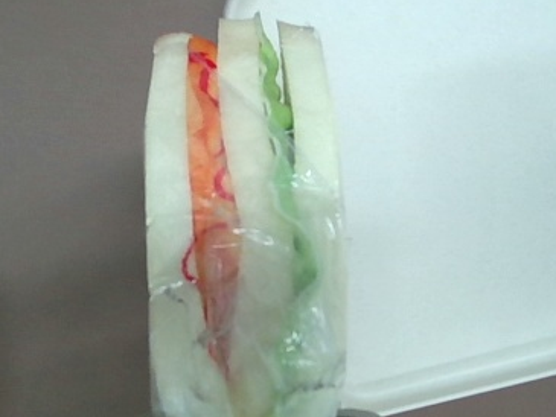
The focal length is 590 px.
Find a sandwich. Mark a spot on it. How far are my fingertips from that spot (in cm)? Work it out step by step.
Where the fingertips would meet: at (265, 382), depth ≈ 16.3 cm
Sandwich: at (242, 291), depth ≈ 10.2 cm
Ahead = object depth - fingertip depth = 10.2 - 16.3 = -6.1 cm
Right of the fingertips ≈ 0.1 cm
Down from the fingertips ≈ -3.6 cm
Distance = √(ahead² + right² + down²) = √((-6.1)² + 0.1² + (-3.6)²) = 7.1 cm
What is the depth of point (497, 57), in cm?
33.0
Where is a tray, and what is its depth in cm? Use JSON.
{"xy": [547, 125], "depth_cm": 33.6}
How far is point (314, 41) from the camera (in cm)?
13.0
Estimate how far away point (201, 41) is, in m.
0.123
